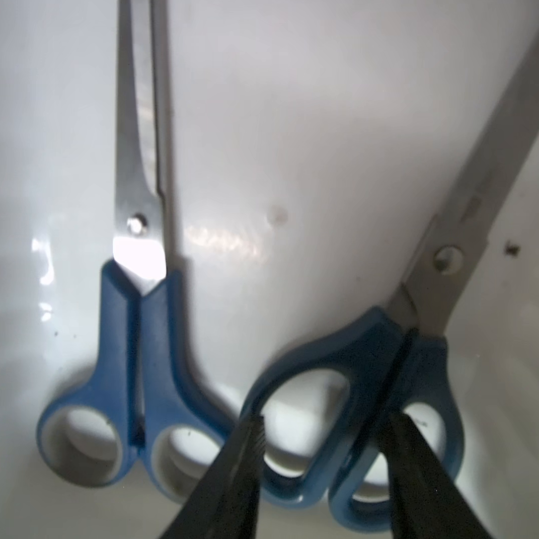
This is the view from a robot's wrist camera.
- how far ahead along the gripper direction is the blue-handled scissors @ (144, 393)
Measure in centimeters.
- 1.0 centimeters
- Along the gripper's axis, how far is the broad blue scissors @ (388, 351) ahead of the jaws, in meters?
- 0.009 meters
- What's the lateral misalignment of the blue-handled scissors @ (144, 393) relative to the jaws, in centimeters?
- 5.4 centimeters left
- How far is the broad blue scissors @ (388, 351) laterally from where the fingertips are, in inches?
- 0.7 inches right
